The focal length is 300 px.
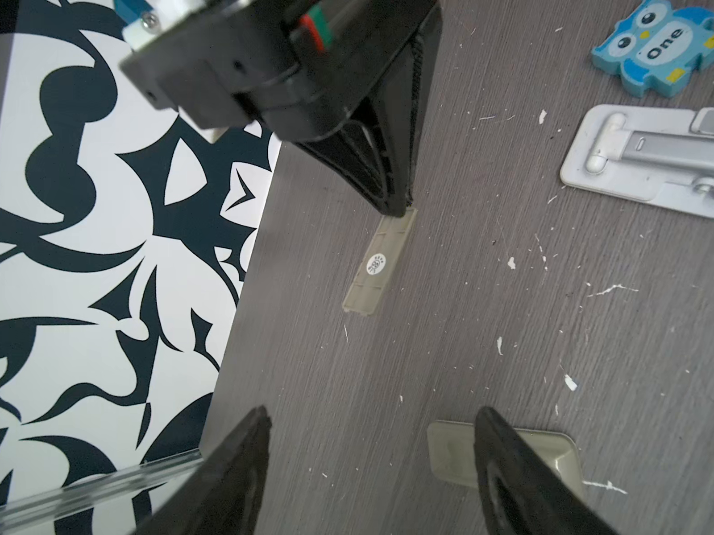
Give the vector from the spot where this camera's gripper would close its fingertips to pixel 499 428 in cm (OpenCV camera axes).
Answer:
(3.6, -0.6, -1.3)

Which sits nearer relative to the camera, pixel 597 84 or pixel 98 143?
pixel 597 84

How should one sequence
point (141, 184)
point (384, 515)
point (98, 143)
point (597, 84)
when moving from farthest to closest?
point (141, 184) > point (98, 143) > point (384, 515) > point (597, 84)

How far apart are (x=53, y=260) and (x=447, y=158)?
0.627 m

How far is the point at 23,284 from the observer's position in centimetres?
49.2

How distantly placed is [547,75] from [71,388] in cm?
85.1

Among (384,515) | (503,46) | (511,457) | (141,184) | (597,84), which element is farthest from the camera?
(141,184)

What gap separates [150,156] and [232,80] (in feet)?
1.939

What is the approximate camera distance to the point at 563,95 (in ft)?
0.880

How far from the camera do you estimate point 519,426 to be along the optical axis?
0.271 metres

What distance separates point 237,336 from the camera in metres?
0.669

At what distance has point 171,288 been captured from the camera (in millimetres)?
624

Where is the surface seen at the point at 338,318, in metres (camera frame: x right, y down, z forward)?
(-0.027, 0.070, 0.451)

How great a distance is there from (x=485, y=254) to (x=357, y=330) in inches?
7.78

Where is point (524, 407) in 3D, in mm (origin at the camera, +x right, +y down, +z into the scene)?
(152, 118, 269)

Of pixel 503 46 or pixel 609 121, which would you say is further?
pixel 503 46

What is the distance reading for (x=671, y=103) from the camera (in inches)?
8.47

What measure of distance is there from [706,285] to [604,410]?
0.110m

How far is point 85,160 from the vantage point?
1.602 ft

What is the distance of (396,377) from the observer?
36.8cm

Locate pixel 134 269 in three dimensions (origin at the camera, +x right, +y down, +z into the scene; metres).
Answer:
(-0.412, 0.002, 0.575)

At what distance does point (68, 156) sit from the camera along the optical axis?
18.73 inches

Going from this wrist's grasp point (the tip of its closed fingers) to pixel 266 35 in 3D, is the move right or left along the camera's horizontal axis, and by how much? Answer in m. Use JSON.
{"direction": "left", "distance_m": 0.020}

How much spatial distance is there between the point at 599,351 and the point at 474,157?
20.9 cm

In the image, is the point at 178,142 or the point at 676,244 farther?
the point at 178,142

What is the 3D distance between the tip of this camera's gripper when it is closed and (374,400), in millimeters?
313

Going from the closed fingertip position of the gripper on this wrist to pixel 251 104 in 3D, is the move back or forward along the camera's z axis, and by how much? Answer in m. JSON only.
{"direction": "back", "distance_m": 0.019}
